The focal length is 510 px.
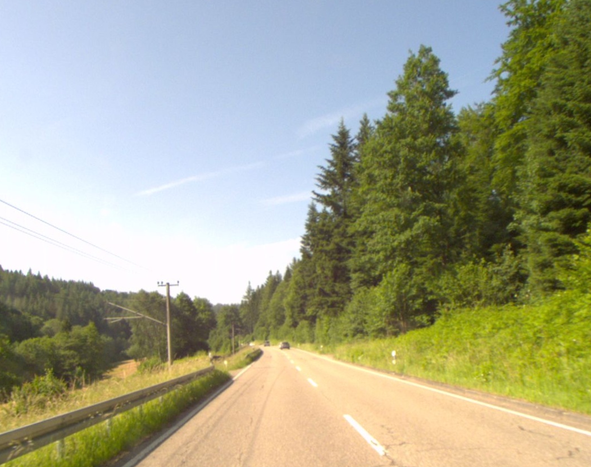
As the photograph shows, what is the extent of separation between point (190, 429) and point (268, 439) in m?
2.30

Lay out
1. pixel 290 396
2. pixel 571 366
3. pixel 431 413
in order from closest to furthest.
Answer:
1. pixel 431 413
2. pixel 571 366
3. pixel 290 396

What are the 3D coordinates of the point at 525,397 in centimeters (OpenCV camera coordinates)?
(518, 368, 1128)

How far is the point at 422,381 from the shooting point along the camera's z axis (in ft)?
61.6

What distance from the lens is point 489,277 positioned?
1493 inches

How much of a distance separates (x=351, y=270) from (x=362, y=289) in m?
6.40

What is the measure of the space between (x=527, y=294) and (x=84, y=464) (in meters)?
39.6

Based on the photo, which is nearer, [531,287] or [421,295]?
[531,287]

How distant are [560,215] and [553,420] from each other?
2313 cm

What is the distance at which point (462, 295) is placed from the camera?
3973cm

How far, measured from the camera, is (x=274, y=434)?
8.98 meters

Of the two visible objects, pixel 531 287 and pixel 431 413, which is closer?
pixel 431 413

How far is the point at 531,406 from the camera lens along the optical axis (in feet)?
35.1

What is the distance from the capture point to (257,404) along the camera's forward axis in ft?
44.7

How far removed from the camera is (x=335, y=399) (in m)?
14.4

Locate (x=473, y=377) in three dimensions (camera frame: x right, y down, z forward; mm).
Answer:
(5447, 4408, 15400)

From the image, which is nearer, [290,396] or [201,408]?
[201,408]

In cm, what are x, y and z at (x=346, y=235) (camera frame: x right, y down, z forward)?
(682, 58, 7179)

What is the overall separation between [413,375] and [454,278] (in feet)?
66.9

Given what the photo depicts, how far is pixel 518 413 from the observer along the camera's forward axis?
10866mm

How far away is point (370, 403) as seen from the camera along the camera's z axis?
521 inches

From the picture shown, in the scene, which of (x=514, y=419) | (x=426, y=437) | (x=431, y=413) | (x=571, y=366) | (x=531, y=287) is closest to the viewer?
(x=426, y=437)

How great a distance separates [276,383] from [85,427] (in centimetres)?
1427
